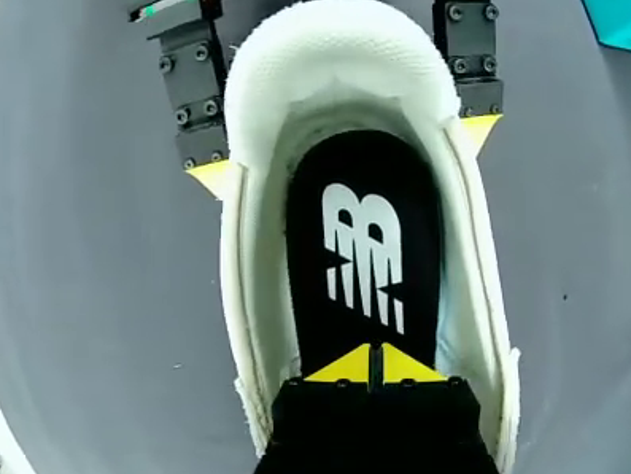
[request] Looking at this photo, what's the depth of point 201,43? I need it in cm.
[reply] approx. 9.6 centimetres
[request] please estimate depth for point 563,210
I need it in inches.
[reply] approx. 5.9 inches
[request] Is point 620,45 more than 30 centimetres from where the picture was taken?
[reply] no
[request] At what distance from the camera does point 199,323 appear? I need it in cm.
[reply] approx. 17.7 centimetres
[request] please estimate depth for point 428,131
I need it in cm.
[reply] approx. 7.6 centimetres
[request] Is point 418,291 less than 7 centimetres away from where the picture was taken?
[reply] no
